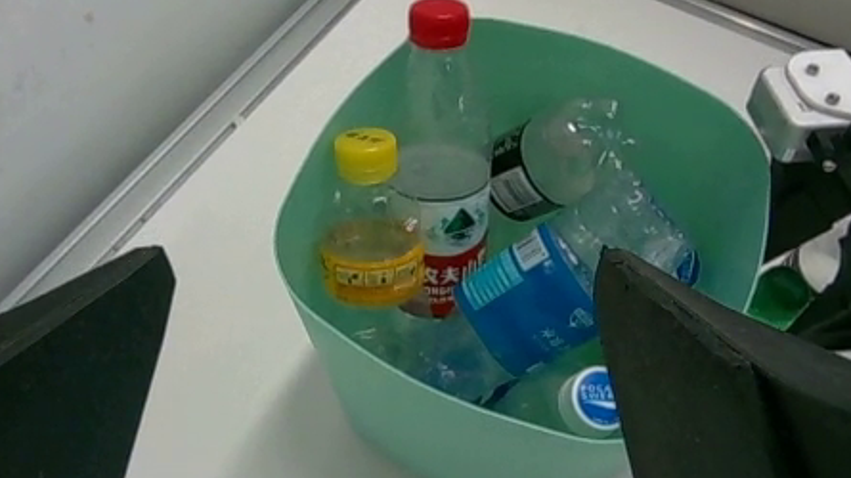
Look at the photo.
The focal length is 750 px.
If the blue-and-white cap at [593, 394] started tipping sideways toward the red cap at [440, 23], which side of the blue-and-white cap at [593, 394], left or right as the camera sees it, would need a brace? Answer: left
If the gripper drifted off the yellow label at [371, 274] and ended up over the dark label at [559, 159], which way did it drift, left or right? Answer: right
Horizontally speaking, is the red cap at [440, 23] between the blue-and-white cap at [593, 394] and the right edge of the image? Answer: no
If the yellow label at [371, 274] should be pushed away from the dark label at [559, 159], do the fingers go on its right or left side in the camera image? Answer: right
